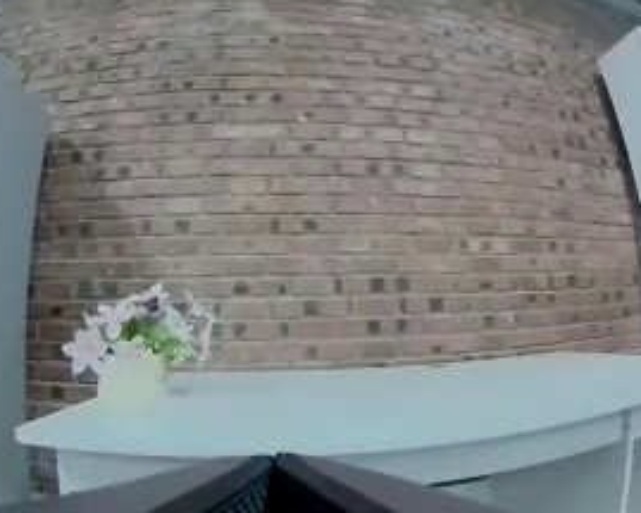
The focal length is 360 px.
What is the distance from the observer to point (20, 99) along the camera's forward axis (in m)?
0.701

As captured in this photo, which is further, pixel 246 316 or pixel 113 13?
pixel 113 13

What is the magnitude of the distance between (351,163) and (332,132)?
0.373 ft

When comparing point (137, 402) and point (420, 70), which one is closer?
point (137, 402)

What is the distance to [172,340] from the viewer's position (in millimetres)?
520

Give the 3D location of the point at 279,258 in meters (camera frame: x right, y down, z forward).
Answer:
(-0.109, 0.006, 0.966)

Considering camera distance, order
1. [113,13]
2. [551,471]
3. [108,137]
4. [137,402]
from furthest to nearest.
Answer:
[113,13]
[108,137]
[551,471]
[137,402]

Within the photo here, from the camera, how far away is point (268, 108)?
41.28 inches

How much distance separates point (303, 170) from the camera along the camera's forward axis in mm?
1027

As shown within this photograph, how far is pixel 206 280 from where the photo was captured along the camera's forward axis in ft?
3.021

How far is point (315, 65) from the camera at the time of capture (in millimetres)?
1106

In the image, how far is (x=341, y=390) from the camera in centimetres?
62.9

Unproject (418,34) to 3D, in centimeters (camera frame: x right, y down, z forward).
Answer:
(36.9, -80.4, 120.5)

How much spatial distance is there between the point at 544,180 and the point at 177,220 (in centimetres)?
120.6

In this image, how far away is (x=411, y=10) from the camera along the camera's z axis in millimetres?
1227

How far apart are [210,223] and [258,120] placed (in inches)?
13.69

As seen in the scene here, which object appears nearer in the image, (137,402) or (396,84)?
(137,402)

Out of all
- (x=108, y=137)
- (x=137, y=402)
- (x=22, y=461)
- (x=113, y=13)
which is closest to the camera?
(x=137, y=402)

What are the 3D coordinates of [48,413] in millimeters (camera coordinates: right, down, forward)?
(-739, 433, 767)

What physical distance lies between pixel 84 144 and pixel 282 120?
2.007ft

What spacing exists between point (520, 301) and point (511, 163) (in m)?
0.459

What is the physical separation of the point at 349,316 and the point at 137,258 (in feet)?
1.973

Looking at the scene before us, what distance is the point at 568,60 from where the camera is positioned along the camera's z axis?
1.327 m
